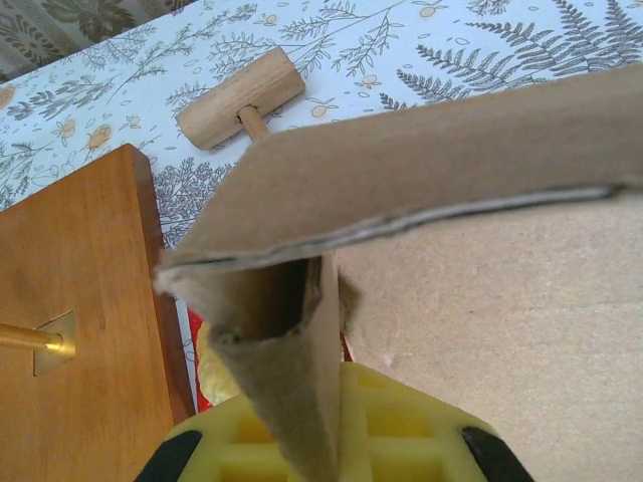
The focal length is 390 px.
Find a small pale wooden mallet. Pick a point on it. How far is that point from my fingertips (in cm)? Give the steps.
Where the fingertips would meet: at (332, 384), depth ~ 9.4 cm
Small pale wooden mallet: at (242, 97), depth ~ 21.6 cm
Ahead = object depth - fingertip depth = 21.6 - 9.4 = 12.2 cm
Right of the fingertips ~ -4.7 cm
Down from the fingertips ~ -11.4 cm
Distance = sqrt(ahead**2 + right**2 + down**2) = sqrt(12.2**2 + (-4.7)**2 + (-11.4)**2) = 17.3 cm
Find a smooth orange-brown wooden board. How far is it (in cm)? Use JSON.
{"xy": [81, 302], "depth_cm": 20.1}
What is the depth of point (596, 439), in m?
0.118
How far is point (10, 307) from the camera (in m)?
0.214
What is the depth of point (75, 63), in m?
0.324
